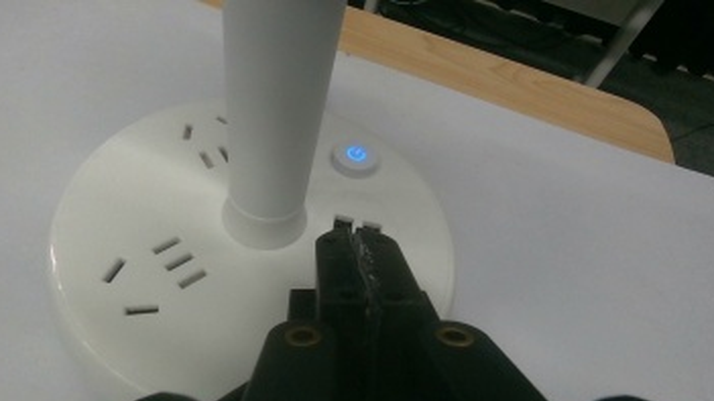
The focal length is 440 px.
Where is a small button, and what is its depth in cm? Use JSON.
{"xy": [354, 157], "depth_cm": 14.9}
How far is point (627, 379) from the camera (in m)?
0.153
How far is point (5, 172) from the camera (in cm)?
16.3
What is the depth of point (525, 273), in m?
0.174
